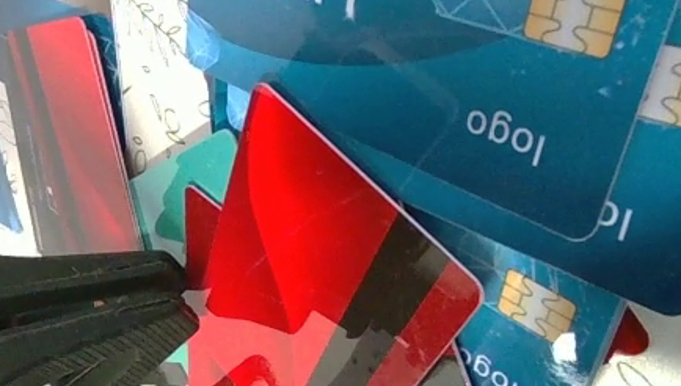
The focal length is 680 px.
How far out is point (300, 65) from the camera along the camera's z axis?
117 mm

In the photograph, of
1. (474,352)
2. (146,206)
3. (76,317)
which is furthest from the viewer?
(146,206)

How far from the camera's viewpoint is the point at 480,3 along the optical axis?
0.091 meters

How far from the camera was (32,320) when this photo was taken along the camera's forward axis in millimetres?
156

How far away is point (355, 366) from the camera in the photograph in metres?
0.129

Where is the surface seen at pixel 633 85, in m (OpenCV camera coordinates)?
(0.034, -0.013, 0.081)

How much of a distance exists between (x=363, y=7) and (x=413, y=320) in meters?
0.052

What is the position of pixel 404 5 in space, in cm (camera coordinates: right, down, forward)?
(0.9, -2.7, 9.9)

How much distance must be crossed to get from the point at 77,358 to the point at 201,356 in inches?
1.32

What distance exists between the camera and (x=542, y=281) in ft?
0.323

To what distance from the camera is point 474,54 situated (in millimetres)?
94

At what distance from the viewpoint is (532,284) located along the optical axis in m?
0.100

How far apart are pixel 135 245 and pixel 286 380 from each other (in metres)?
0.067

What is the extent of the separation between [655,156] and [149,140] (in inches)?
4.84

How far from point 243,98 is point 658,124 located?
0.259 feet

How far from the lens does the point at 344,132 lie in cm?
11.3

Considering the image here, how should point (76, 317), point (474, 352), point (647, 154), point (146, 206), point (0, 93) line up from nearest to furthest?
point (647, 154) < point (474, 352) < point (76, 317) < point (146, 206) < point (0, 93)

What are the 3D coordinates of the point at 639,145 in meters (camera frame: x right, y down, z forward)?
(0.035, -0.006, 0.083)

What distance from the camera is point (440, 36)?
0.096 m

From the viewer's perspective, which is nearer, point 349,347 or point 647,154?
point 647,154

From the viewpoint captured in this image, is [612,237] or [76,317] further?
[76,317]

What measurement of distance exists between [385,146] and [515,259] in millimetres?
26

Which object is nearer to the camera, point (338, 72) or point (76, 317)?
point (338, 72)
